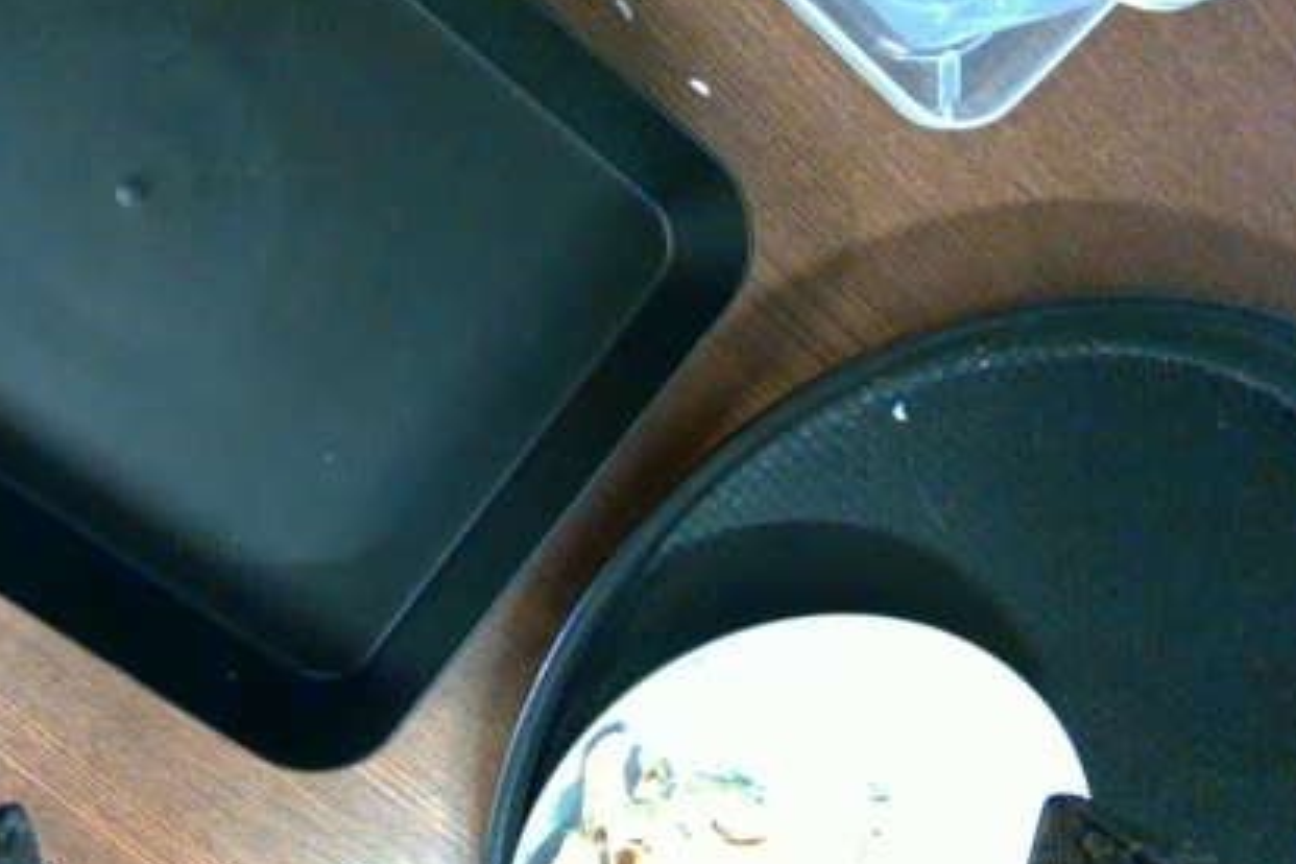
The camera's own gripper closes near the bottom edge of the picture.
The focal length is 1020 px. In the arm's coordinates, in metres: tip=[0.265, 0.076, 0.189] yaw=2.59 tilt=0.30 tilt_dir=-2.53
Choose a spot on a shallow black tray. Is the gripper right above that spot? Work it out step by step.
Shallow black tray: pixel (170, 242)
Where the gripper would land: (458, 486)
Error right in the image ≈ -0.076 m
Error up in the image ≈ 0.066 m
Image right, in the arm's axes = (cos(yaw), sin(yaw)) = (cos(2.59), sin(2.59)) = (-0.852, 0.524)
Image up, in the arm's axes = (-sin(yaw), cos(yaw)) = (-0.524, -0.852)
Move = error right · image right + error up · image up = -0.076 · (-0.852, 0.524) + 0.066 · (-0.524, -0.852) = (0.030, -0.096) m
Target = tip + move = (0.265, 0.076) + (0.030, -0.096) = (0.295, -0.020) m
Distance to move = √(0.030² + (-0.096)²) = 0.101 m
Lined up (within 0.02 m)? 0.101 ≥ 0.02, so no
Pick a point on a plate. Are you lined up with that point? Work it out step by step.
Plate: pixel (831, 702)
Where the gripper would land: (458, 486)
Error right in the image ≈ 0.114 m
Error up in the image ≈ -0.067 m
Image right, in the arm's axes = (cos(yaw), sin(yaw)) = (cos(2.59), sin(2.59)) = (-0.852, 0.524)
Image up, in the arm's axes = (-sin(yaw), cos(yaw)) = (-0.524, -0.852)
Move = error right · image right + error up · image up = 0.114 · (-0.852, 0.524) + (-0.067) · (-0.524, -0.852) = (-0.062, 0.117) m
Target = tip + move = (0.265, 0.076) + (-0.062, 0.117) = (0.203, 0.193) m
Distance to move = √((-0.062)² + 0.117²) = 0.132 m
Lined up (within 0.02 m)? 0.132 ≥ 0.02, so no
